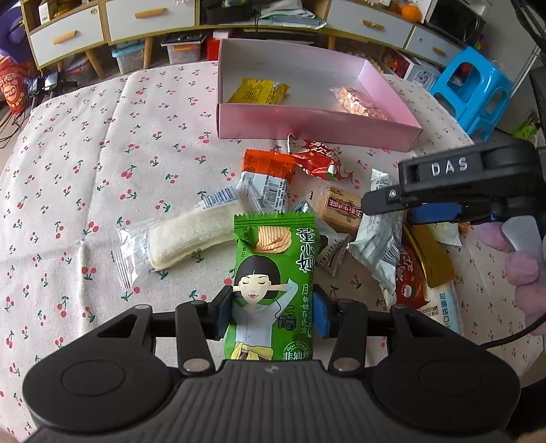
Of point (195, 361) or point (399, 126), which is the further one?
point (399, 126)

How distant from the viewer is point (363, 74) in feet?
1.171

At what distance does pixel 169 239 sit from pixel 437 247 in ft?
0.744

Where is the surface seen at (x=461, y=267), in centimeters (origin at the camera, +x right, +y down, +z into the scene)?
(21.0, 3.9, 22.0)

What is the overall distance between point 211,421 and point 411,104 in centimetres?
50.6

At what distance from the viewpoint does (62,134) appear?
231 mm

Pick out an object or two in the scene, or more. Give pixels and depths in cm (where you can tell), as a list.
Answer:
- drawer cabinet (68, 37)
- clear-wrapped white bar (191, 239)
- cherry-print tablecloth (102, 153): 22.2 cm
- green chip packet (273, 259): 14.2 cm
- pink box (307, 121): 24.0 cm
- blue stool (474, 85)

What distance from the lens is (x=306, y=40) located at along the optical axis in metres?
0.887

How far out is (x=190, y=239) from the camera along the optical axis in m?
0.173

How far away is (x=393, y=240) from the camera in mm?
166

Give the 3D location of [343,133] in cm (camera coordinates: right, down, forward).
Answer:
(8.0, -10.9, 25.8)

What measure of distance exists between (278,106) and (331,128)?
66 mm

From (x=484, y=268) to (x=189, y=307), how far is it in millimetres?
321

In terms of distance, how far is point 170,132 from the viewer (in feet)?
0.804

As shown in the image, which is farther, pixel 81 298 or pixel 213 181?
pixel 213 181

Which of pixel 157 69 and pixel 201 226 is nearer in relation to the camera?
pixel 201 226

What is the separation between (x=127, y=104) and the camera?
26.4 centimetres

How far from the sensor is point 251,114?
0.223 meters
